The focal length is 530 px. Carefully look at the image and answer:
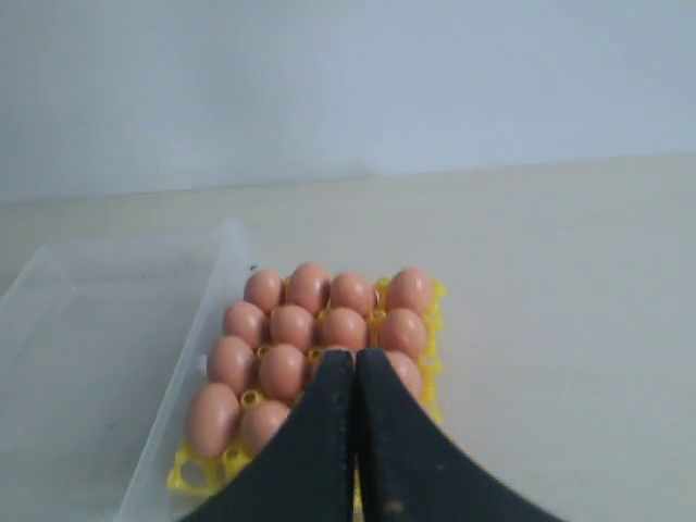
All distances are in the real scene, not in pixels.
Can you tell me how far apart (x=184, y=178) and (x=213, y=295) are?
30.3cm

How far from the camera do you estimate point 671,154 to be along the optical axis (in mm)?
695

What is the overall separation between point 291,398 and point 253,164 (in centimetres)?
39.0

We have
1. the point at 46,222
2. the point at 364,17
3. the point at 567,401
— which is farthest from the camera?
the point at 46,222

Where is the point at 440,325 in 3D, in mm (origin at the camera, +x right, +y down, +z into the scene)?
(86, 77, 487)

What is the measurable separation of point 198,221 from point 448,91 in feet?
1.196

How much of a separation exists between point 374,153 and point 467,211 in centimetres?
14.8

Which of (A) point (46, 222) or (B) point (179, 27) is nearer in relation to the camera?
(B) point (179, 27)

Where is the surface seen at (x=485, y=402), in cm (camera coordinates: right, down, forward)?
(12.1, 14.1, 46.8)

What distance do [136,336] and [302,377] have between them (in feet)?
0.759

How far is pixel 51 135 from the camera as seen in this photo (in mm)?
733

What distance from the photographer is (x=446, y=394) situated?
47.9 cm

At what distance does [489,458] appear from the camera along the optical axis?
0.431m

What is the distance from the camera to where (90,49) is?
0.640m

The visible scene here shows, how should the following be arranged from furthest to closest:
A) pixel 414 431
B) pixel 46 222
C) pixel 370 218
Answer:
pixel 46 222 > pixel 370 218 > pixel 414 431

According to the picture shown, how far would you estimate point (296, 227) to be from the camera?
2.247 ft

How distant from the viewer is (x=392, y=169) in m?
0.734

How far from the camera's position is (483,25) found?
588mm

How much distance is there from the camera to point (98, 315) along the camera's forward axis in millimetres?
612

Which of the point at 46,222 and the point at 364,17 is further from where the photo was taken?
the point at 46,222

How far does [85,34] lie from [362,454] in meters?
0.670

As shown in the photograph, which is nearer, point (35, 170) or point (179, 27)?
point (179, 27)

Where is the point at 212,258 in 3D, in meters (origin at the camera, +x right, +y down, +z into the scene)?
(-0.153, 0.020, 0.615)
